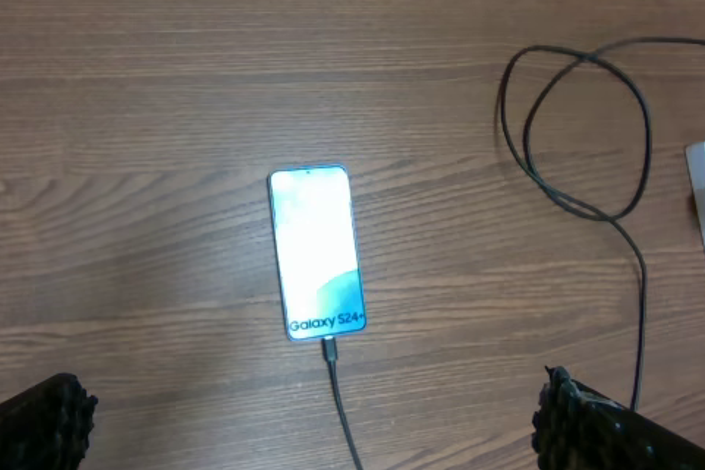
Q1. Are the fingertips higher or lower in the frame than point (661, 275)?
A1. The fingertips are lower in the frame.

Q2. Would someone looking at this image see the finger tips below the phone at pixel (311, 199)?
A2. Yes.

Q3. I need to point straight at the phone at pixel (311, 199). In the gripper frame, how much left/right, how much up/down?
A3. Shift 0.006 metres to the left and 0.098 metres down.

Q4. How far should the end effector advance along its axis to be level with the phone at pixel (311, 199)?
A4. Around 0.343 metres to go.

